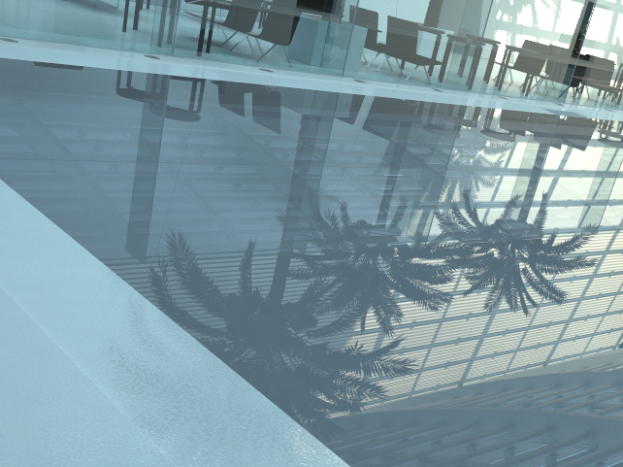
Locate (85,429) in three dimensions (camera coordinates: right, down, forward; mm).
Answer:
(-692, 600, 2554)

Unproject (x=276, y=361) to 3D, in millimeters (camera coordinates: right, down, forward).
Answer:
(-143, 516, 3376)

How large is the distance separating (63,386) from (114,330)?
56cm

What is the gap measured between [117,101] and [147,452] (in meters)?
5.61

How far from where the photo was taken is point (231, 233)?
482cm

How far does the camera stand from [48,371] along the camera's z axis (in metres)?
2.85

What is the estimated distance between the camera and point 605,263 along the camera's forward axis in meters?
5.94

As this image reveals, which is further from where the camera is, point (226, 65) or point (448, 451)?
point (226, 65)

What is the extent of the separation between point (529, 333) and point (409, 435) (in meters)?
1.50

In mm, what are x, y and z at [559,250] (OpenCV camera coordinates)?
(1759, 127, 6000)

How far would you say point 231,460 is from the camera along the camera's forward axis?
102 inches

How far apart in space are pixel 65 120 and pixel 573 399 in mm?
4470

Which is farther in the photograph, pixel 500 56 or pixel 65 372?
pixel 500 56

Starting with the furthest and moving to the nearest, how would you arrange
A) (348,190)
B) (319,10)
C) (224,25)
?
(319,10) > (224,25) > (348,190)

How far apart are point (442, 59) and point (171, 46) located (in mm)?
4915

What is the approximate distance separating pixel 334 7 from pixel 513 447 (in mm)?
9777

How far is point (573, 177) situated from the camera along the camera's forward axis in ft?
29.7

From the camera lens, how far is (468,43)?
46.0 ft

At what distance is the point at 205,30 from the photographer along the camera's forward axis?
10.9 metres

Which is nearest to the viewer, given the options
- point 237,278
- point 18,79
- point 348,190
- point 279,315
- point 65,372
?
point 65,372

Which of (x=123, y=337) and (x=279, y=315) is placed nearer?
(x=123, y=337)

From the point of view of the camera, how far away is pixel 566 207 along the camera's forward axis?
7485 mm

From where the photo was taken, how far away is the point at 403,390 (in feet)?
11.0
